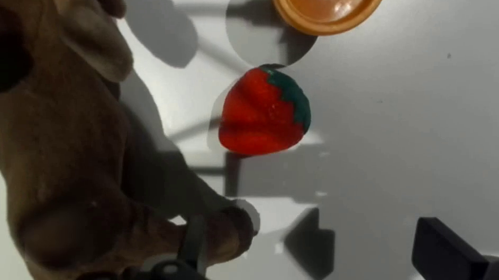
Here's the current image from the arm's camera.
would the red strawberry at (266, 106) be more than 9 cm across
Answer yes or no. No.
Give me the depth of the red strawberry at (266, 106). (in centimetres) Roughly 19.0 cm.
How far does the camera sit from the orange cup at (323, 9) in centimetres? Roughly 17.1 cm.
